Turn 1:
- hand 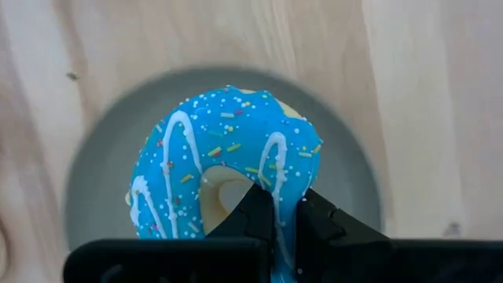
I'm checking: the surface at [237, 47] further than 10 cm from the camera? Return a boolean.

true

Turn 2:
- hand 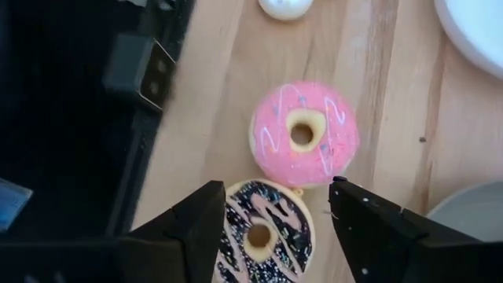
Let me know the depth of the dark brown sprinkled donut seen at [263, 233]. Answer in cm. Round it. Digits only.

18

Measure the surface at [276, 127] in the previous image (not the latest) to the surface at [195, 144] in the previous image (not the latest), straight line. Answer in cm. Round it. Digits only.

3

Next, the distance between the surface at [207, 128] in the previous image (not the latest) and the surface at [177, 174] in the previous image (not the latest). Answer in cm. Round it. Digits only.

2

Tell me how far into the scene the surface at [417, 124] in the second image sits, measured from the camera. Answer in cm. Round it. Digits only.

21

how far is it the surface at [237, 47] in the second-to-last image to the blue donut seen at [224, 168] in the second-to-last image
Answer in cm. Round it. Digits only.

10

